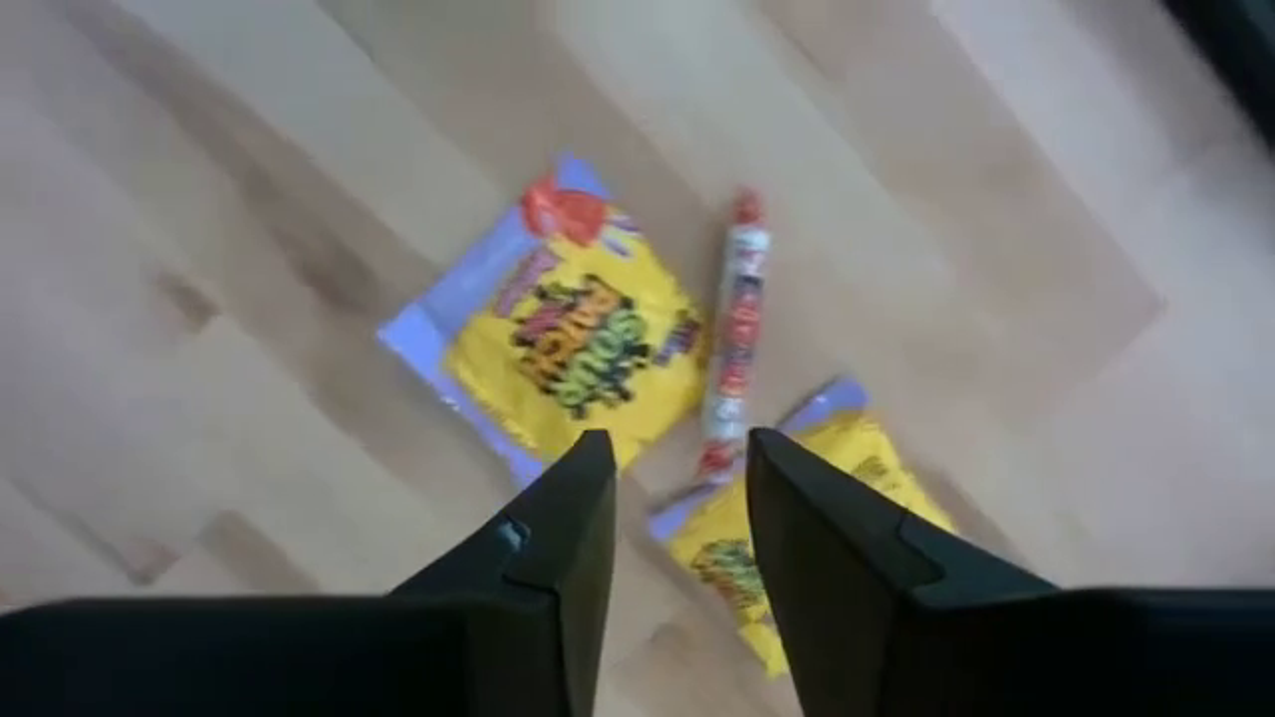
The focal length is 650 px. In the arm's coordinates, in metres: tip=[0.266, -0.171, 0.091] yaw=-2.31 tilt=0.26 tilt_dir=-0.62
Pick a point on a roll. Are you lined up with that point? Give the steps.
Roll: at (736, 327)
Going straight down, the gripper lands at: (680, 388)
Offset right in the image ~ 0.016 m
Offset up in the image ~ 0.018 m
Image right, in the arm's axes = (cos(yaw), sin(yaw)) = (cos(-2.31), sin(-2.31)) = (-0.674, -0.739)
Image up, in the arm's axes = (-sin(yaw), cos(yaw)) = (0.739, -0.674)
Move = offset right * image right + offset up * image up = 0.016 * (-0.674, -0.739) + 0.018 * (0.739, -0.674) = (0.003, -0.024) m
Target = tip + move = (0.266, -0.171) + (0.003, -0.024) = (0.269, -0.195) m
Length of the move = sqrt(0.003**2 + (-0.024)**2) = 0.024 m
Lined up (within 0.02 m)? 0.024 >= 0.02, so no
